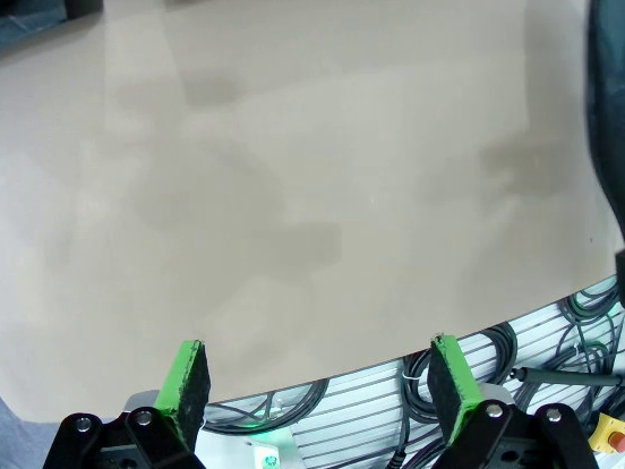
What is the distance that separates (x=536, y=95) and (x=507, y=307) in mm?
182

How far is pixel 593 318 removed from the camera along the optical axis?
0.54m

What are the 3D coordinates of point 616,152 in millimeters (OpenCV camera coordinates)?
(206, -55, 218)

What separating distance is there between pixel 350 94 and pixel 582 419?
78.0cm

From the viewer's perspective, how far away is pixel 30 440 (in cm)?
139.3

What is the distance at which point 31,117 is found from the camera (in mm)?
229

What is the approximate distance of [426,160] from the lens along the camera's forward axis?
277 millimetres

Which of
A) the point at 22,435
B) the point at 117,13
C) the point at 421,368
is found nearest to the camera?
the point at 117,13

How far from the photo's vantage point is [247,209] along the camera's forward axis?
273 millimetres

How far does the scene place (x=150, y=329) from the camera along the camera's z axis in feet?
0.96

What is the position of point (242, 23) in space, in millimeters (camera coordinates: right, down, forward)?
(-43, -133, 231)

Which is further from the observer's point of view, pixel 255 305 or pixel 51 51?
pixel 255 305

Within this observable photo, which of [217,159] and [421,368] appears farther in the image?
[421,368]

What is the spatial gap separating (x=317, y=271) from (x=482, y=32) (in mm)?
212

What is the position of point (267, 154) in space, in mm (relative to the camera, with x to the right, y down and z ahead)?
(-29, -52, 262)

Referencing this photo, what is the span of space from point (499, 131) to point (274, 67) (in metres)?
0.17

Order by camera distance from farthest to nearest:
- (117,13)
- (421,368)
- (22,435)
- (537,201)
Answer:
(22,435) > (421,368) > (537,201) > (117,13)

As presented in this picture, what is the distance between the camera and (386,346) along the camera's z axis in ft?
1.07

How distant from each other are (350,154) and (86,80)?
185mm

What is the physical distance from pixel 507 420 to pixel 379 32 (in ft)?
0.78

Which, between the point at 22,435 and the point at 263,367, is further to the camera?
the point at 22,435

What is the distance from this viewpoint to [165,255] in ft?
0.91

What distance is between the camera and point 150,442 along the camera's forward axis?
0.279 ft
